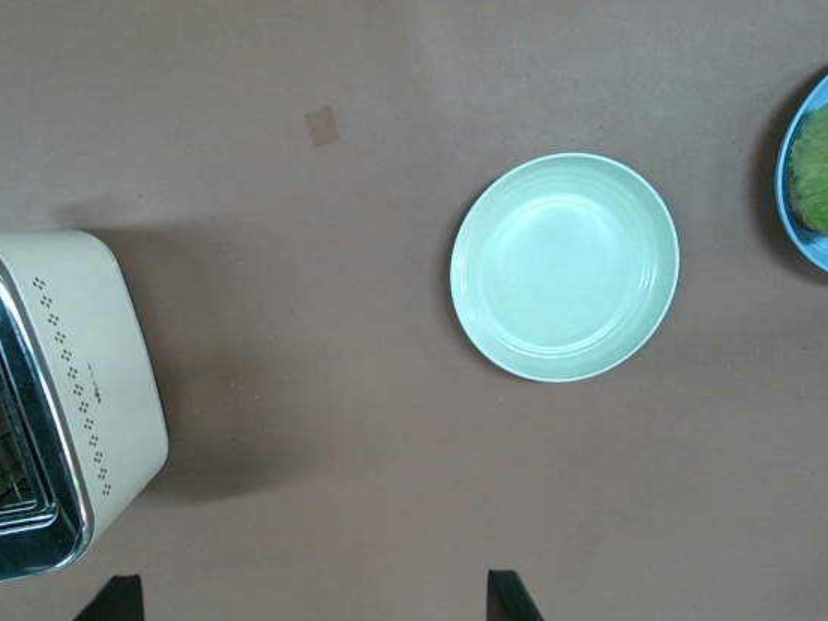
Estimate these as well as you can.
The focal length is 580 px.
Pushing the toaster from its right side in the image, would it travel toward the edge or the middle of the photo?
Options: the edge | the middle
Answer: the edge
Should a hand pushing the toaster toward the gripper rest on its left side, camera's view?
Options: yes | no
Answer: yes
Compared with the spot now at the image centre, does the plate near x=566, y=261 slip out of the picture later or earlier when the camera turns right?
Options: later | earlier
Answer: later
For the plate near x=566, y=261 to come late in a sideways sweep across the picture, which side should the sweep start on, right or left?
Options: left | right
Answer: left
